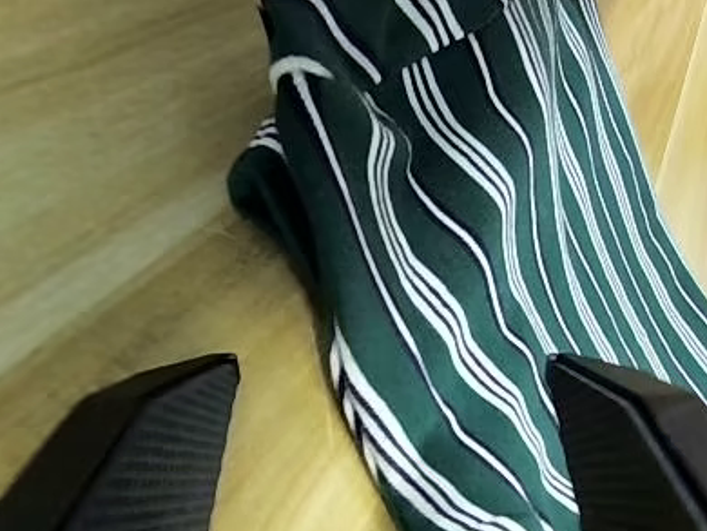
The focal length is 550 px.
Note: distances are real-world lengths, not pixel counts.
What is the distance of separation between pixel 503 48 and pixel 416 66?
42 millimetres

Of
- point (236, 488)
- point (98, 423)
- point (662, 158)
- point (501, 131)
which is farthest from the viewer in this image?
point (662, 158)

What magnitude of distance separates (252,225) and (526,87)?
0.369ft

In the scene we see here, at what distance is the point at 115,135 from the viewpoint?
0.309 ft

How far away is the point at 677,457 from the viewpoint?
0.195 feet

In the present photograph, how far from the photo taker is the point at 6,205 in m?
0.080

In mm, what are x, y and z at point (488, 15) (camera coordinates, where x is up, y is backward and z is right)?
(73, -167, 40)

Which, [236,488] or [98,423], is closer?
[98,423]

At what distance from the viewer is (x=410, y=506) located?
11.9 cm

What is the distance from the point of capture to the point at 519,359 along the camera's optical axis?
154 millimetres

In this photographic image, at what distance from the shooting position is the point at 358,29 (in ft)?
0.436

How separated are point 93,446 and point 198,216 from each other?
0.158 ft

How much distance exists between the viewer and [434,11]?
15.0 cm

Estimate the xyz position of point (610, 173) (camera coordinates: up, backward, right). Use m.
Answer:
(0.041, -0.242, 0.114)

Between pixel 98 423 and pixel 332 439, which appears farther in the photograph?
pixel 332 439

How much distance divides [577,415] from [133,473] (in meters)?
0.065

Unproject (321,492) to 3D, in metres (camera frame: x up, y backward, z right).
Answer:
(-0.046, -0.109, -0.006)

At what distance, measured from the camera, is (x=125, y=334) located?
0.292ft

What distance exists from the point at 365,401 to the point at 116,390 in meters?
0.055

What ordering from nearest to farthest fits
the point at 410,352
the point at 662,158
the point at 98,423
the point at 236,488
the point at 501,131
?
1. the point at 98,423
2. the point at 236,488
3. the point at 410,352
4. the point at 501,131
5. the point at 662,158

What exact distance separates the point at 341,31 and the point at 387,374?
7.7 centimetres

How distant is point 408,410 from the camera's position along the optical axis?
123 millimetres

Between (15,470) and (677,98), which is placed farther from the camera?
(677,98)
